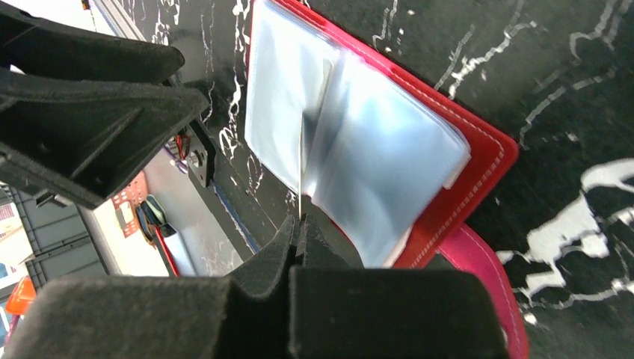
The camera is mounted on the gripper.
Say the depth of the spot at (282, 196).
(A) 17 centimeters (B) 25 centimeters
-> B
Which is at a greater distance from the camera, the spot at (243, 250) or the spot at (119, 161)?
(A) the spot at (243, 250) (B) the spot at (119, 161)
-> A
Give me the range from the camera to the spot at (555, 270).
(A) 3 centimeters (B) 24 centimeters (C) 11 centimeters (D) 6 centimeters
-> C
